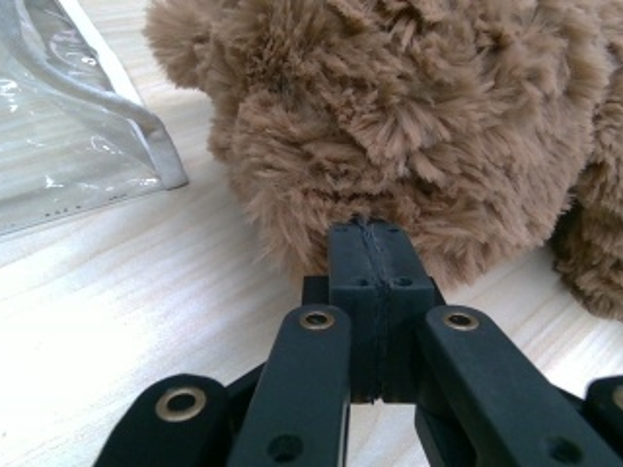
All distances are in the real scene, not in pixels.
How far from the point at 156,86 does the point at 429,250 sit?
0.179m

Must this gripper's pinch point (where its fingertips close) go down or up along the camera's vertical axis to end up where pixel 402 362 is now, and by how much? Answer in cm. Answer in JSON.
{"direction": "down", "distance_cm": 1.8}

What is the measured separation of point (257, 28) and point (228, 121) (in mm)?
33

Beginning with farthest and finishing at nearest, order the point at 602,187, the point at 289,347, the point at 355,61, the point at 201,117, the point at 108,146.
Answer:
1. the point at 201,117
2. the point at 108,146
3. the point at 602,187
4. the point at 355,61
5. the point at 289,347

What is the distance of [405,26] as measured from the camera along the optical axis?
0.117 meters

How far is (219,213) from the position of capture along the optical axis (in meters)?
0.186

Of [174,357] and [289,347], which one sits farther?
[174,357]

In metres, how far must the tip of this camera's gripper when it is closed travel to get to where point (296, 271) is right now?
0.025

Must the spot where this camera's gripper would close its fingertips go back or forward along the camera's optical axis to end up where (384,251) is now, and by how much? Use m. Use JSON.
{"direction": "back", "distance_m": 0.019}

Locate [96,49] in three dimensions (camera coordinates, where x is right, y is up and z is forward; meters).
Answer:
(-0.120, 0.103, 0.239)

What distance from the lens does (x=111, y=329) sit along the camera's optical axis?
0.491 feet

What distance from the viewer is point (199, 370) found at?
5.72 inches

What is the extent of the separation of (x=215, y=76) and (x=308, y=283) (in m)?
0.064

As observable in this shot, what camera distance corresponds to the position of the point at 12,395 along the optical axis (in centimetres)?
13.4

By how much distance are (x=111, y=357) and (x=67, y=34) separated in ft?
0.664

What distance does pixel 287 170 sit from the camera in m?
0.117

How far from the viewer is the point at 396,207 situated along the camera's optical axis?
123 mm

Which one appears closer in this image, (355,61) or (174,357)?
(355,61)

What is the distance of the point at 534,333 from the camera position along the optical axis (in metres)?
0.171

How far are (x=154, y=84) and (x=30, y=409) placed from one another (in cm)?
16.9

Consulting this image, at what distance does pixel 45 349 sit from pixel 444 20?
162 millimetres

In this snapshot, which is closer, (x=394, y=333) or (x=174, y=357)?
(x=394, y=333)

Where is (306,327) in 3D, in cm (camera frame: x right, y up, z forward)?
(-0.1, -1.6, 7.3)

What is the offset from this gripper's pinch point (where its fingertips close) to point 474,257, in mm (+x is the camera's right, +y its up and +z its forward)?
(39, 0, 21)

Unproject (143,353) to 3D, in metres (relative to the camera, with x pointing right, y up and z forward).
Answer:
(-0.057, -0.041, 0.146)

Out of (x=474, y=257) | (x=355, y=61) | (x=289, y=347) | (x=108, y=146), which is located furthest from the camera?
(x=108, y=146)

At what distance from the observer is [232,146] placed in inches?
4.86
